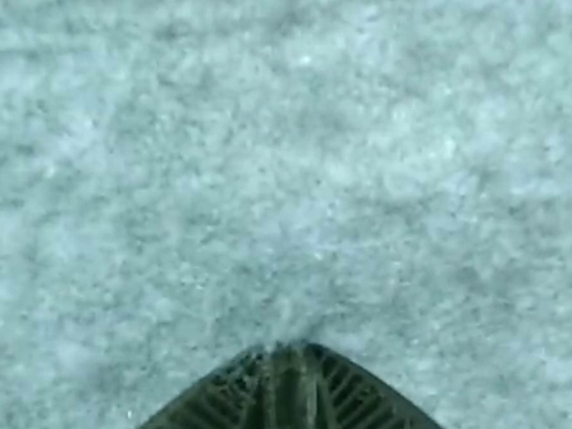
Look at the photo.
- The surface at (x=273, y=411) is how far from the camera?
- 10.9 centimeters
- So how far is the surface at (x=277, y=370) from the surface at (x=37, y=144)?
- 6.6 centimeters
- Along the viewing direction, how far away is the surface at (x=33, y=348)?
- 12.3 centimeters
- How far from the surface at (x=442, y=53) is the surface at (x=145, y=319)?
- 7.9 centimeters
- How far into the scene is the surface at (x=442, y=53), counting from the camera?
- 11.1 centimeters
